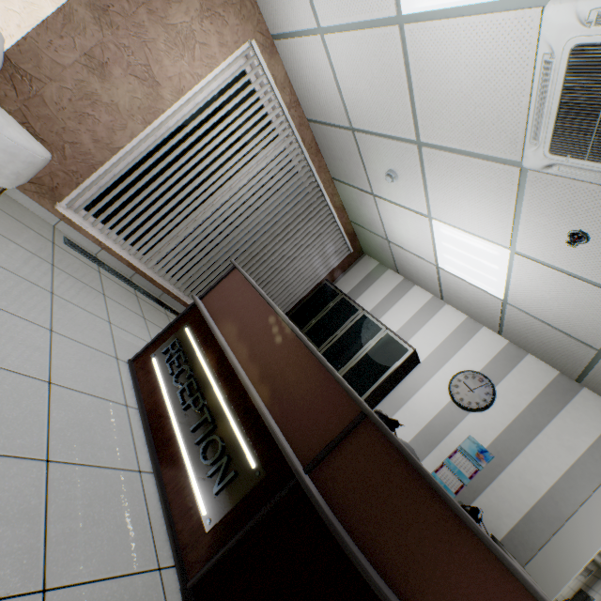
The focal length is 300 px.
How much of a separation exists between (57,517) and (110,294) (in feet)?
7.90

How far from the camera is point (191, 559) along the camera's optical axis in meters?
1.45

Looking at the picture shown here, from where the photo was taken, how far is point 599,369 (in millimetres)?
3293

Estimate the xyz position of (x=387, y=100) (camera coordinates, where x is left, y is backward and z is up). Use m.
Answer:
(-0.82, -2.84, 1.90)

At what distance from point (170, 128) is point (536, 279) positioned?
4236 millimetres

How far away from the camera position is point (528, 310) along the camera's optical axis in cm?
351

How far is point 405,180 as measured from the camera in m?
3.53

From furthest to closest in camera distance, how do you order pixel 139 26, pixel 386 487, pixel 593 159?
pixel 139 26, pixel 593 159, pixel 386 487

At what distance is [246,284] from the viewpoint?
234cm

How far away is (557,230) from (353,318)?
3034mm

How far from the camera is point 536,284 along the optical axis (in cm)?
309

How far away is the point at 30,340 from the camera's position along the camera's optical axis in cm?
180

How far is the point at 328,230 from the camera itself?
5414mm

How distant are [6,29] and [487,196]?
4.37 meters

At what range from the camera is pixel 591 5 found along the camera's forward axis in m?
1.41

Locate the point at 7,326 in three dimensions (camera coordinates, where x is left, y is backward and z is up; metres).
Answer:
(1.69, -1.73, -0.15)

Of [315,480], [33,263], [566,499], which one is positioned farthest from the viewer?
[566,499]

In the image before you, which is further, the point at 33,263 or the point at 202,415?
the point at 33,263

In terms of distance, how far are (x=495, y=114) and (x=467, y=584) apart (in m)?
2.75

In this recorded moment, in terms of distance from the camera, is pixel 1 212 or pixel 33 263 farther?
pixel 1 212

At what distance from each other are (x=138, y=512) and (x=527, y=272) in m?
3.75

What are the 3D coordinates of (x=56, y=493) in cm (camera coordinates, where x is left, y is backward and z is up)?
(103, -127, -82)

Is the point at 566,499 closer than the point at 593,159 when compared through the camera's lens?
No
